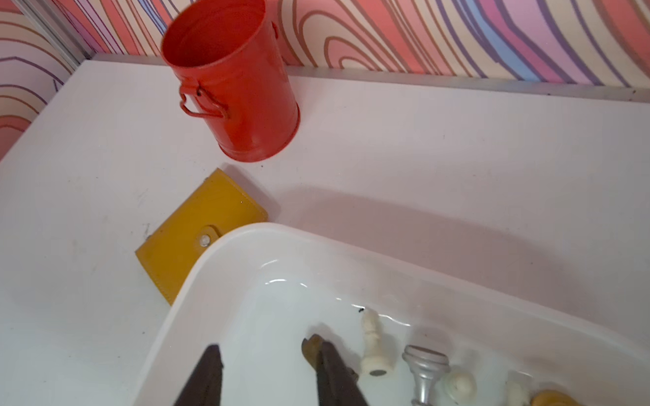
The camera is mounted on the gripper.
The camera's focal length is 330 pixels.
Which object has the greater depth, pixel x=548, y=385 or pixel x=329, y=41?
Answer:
Pixel x=329, y=41.
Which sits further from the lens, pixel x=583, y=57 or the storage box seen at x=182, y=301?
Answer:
Pixel x=583, y=57.
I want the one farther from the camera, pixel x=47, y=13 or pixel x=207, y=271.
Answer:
Pixel x=47, y=13.
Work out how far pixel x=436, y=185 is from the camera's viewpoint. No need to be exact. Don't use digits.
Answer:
Twenty-nine centimetres.
